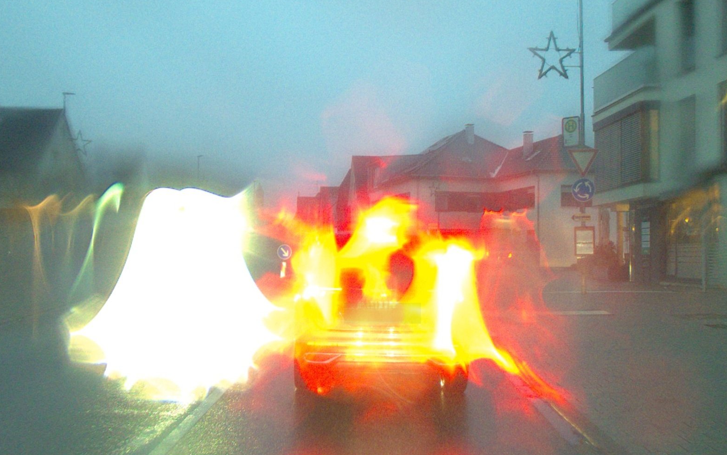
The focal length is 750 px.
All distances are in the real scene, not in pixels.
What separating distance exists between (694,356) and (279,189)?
14.8 m

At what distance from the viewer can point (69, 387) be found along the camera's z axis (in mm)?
7649

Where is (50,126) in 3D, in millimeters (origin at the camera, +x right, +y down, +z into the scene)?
(-27087, -8317, 64237)

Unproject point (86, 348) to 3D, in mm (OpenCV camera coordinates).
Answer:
(-3787, 1575, 10139)

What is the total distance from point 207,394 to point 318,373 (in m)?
1.23

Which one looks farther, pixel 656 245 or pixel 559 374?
pixel 656 245

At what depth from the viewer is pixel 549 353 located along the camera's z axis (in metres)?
10.2

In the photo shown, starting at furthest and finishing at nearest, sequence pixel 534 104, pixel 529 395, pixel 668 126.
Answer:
pixel 668 126 > pixel 534 104 > pixel 529 395

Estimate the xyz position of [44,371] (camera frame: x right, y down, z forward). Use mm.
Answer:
(-3647, 1569, 8456)

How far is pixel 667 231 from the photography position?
26.2 m

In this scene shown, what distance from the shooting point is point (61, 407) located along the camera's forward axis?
6726 millimetres

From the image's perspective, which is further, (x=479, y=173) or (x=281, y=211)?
(x=479, y=173)

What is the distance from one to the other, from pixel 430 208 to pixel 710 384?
2307 inches

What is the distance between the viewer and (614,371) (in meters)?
8.70

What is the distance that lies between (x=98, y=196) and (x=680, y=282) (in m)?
63.5

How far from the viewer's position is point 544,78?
65.4 ft

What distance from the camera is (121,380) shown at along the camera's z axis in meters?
8.02

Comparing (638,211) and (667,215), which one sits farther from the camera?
(638,211)

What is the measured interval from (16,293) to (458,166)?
53664 millimetres

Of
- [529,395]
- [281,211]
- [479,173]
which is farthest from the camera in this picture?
[479,173]

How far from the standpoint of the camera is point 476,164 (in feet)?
230

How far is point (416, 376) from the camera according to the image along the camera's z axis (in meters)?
6.98

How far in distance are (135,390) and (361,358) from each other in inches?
94.4
